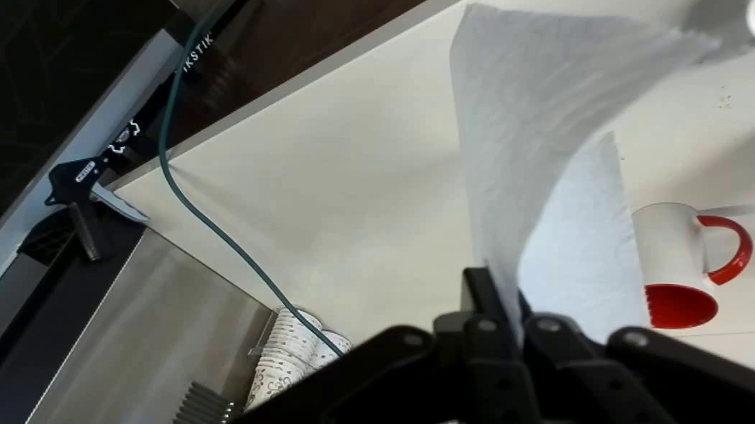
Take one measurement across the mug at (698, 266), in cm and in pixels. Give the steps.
True span ≈ 11.9 cm
Edge pixels: (687, 205), (708, 320)
Span in pixels = sqrt((708 - 687)^2 + (320 - 205)^2) = 117 px
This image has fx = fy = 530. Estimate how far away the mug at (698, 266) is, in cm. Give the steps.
Depth = focal length * true span / span in pixels = 530 * 11.9 / 117 = 53.9 cm
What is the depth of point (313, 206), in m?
0.73
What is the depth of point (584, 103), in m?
0.14
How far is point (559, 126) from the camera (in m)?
0.14
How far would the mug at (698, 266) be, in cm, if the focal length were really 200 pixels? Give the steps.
Depth = focal length * true span / span in pixels = 200 * 11.9 / 117 = 20.3 cm
